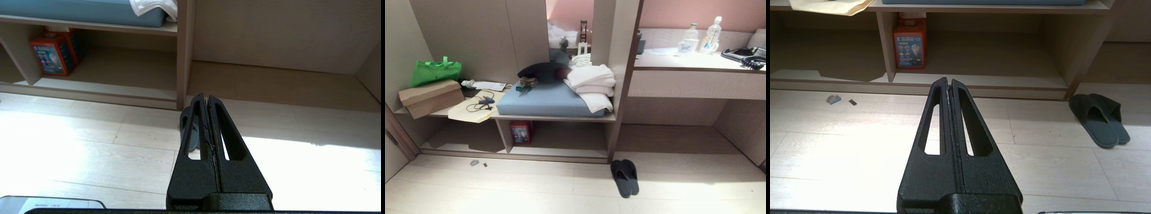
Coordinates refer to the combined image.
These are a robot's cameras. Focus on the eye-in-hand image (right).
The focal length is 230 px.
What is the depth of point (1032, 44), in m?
1.249
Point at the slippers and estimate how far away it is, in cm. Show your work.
Location: (1099, 119)
Endpoints: (1085, 130), (1120, 104)
Size in pixels = sqrt((1120 - 1085)^2 + (130 - 104)^2) = 44 px
Physical size ≈ 18.7 cm
Distance = focal length * physical size / size in pixels = 230 * 18.7 / 44 = 97.8 cm
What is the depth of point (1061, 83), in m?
1.025
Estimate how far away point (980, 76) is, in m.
1.076
